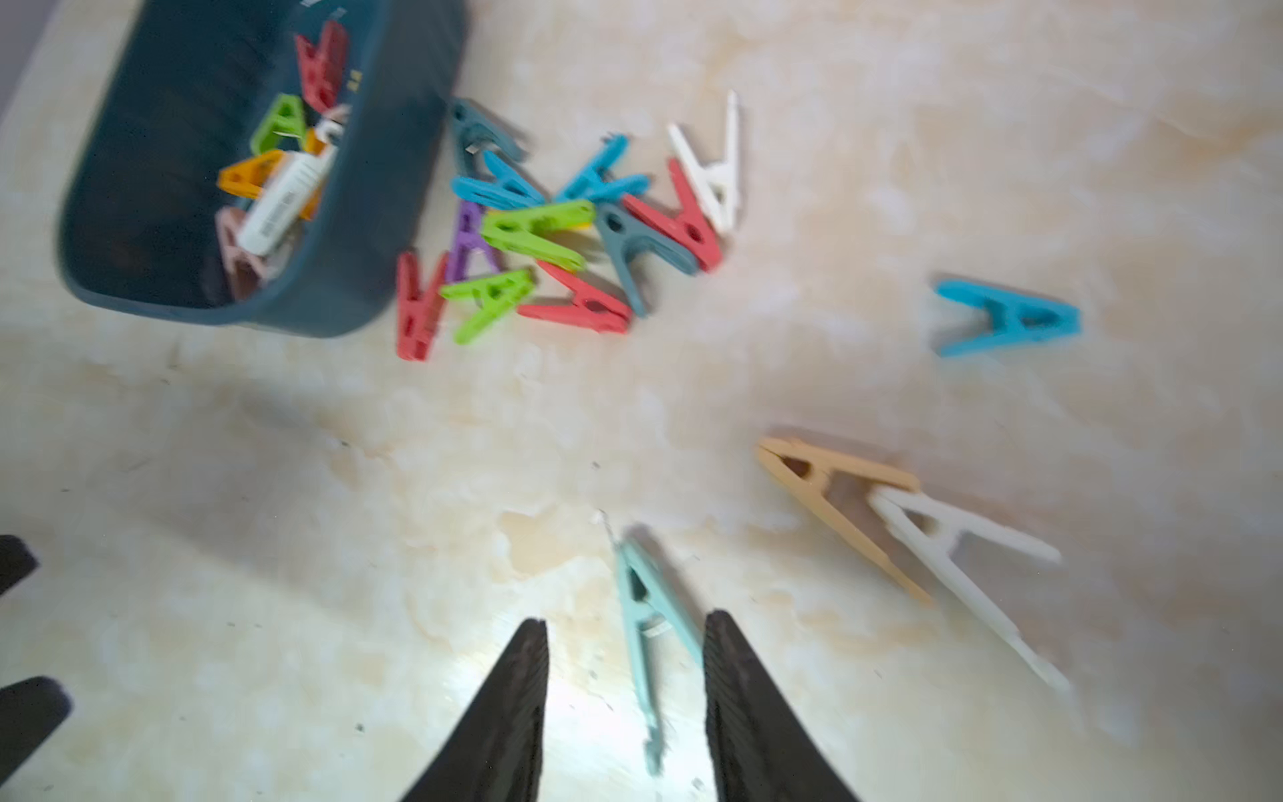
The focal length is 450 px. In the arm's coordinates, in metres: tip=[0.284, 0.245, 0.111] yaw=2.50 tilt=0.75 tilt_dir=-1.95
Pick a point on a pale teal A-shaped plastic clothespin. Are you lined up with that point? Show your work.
Pale teal A-shaped plastic clothespin: at (634, 623)
Where the gripper would land if it went straight down: (688, 583)
Error right in the picture: about -0.022 m
Error up in the picture: about -0.014 m
Picture right, in the arm's axes = (cos(yaw), sin(yaw)) = (cos(2.50), sin(2.50)) = (-0.801, 0.598)
Picture up, in the arm's axes = (-sin(yaw), cos(yaw)) = (-0.598, -0.801)
Move = error right * picture right + error up * picture up = -0.022 * (-0.801, 0.598) + (-0.014) * (-0.598, -0.801) = (0.026, -0.002) m
New position = tip + move = (0.284, 0.245) + (0.026, -0.002) = (0.310, 0.243) m
Length of the move = sqrt(0.026^2 + (-0.002)^2) = 0.026 m
Lined up (within 0.02 m)? 0.026 >= 0.02, so no
